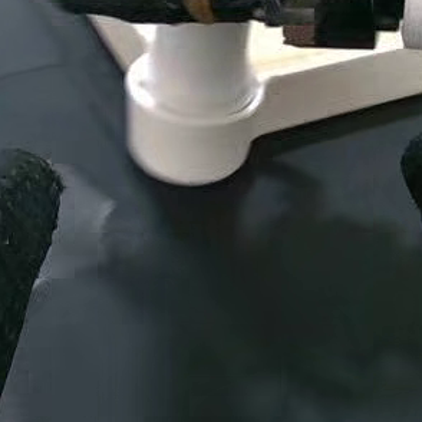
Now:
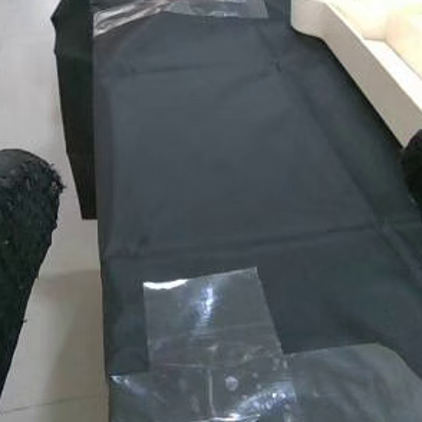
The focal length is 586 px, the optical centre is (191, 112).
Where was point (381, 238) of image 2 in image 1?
[55, 76]
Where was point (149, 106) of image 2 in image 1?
out of view
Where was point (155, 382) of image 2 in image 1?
out of view
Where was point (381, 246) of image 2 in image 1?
[54, 82]
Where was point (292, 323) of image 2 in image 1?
out of view
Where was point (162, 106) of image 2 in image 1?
out of view
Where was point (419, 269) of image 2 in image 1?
[89, 96]
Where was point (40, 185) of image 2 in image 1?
on the gripper
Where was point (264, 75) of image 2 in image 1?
out of view
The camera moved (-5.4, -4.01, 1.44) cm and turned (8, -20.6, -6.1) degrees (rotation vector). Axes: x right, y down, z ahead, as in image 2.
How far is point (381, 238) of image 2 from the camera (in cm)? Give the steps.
Same point in image 1: (55, 76)
Lens distortion: small
Corrected for the turn = (55, 76) rotated by (-8, 20.6, 6.1) degrees = (269, 156)
Disparity in x = 269 - 381 = -112 px
Pixels from centre = 269 - 191 = 78 px
Depth = (focal length * move right - pixels from centre * move ahead) / disparity = (586 * (-5.4) - 78 * 1.44) / (-112) = (-3164.4 - 112.32) / (-112) = -3276.72 / (-112) = 29.3 cm
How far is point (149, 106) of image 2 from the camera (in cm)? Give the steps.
Same point in image 1: out of view, so can't triangulate
Depth ~ 40.6 cm
